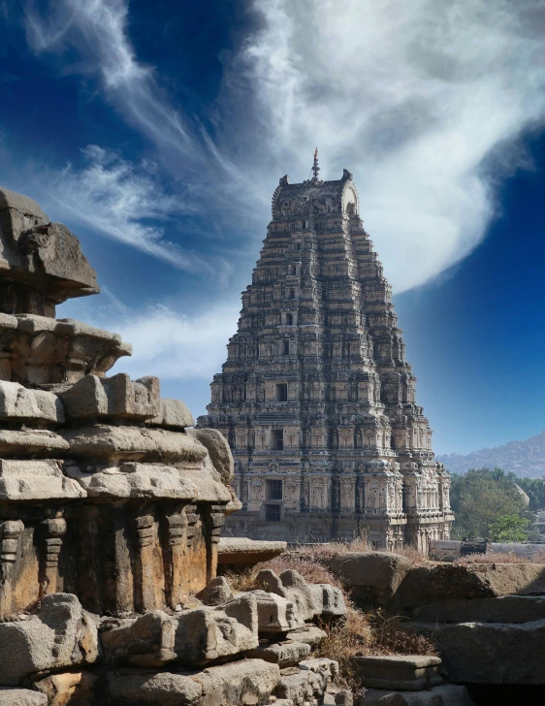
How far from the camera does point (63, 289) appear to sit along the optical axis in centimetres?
827

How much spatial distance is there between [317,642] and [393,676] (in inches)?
27.0

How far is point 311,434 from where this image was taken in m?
46.0

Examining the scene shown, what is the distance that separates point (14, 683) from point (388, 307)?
4542 cm

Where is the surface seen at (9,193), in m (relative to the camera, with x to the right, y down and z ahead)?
(-2.23, -1.35, 7.99)

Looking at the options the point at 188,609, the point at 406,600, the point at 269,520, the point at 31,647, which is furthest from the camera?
the point at 269,520

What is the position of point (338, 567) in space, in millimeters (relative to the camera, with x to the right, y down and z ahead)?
(682, 2205, 9703)

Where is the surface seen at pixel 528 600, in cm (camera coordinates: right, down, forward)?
(243, 234, 895)

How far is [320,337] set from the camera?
155 ft

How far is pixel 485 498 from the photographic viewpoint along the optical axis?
78750mm

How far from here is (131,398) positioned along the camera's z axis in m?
7.05

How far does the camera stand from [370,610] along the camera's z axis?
9.30 m

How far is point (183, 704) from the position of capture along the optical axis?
6.00 meters

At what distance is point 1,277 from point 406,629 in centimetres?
492

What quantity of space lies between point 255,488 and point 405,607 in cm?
3696

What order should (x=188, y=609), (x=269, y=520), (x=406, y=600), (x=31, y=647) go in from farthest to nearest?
(x=269, y=520) > (x=406, y=600) > (x=188, y=609) > (x=31, y=647)

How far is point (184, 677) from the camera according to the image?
20.1 ft

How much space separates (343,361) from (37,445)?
40759 millimetres

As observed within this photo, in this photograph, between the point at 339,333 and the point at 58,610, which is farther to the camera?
the point at 339,333

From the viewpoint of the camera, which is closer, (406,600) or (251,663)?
(251,663)

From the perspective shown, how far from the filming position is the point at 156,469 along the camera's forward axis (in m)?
7.16

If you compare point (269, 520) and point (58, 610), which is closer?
point (58, 610)

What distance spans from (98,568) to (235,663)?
1.18 m
